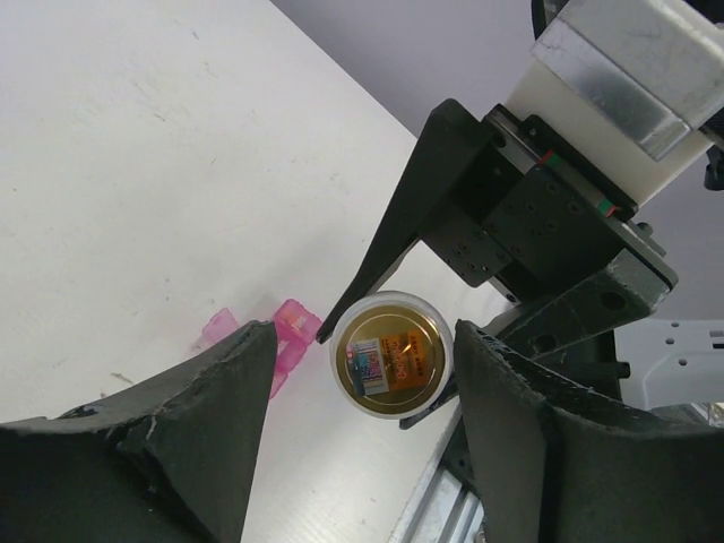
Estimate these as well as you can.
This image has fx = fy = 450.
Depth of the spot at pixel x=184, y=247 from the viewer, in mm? approx. 385 mm
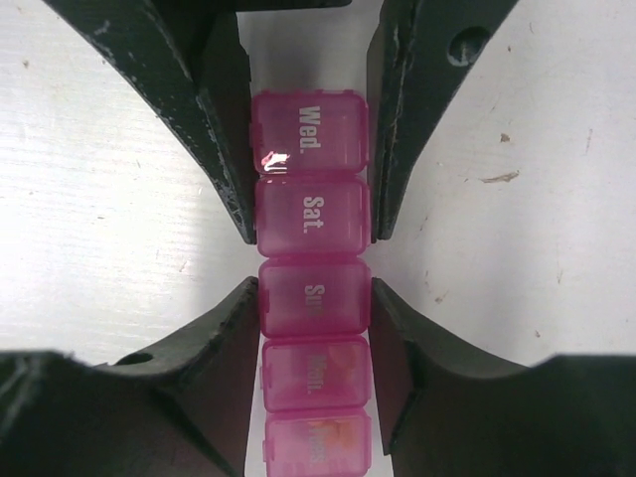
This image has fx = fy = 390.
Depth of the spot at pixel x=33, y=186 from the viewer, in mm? approx. 151 mm
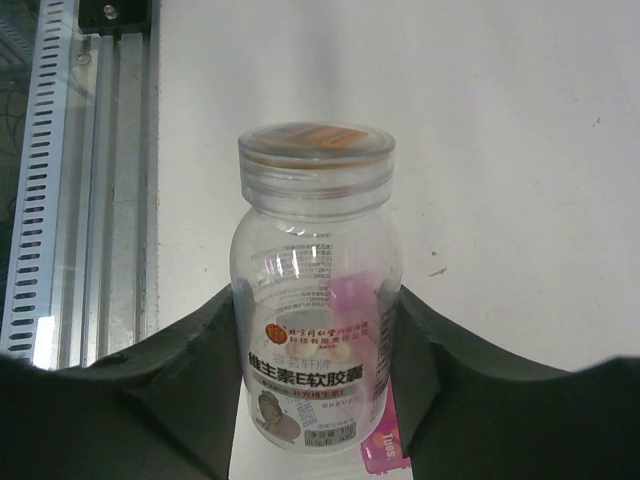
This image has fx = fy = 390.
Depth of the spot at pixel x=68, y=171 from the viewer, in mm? approx. 350 mm
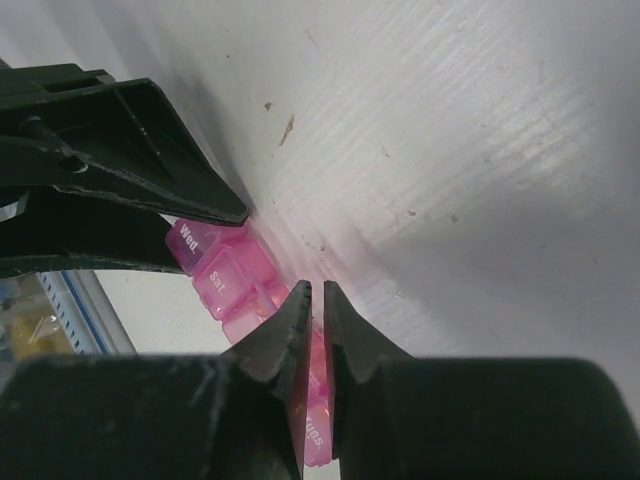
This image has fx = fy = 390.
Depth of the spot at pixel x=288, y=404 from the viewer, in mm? approx. 66 mm
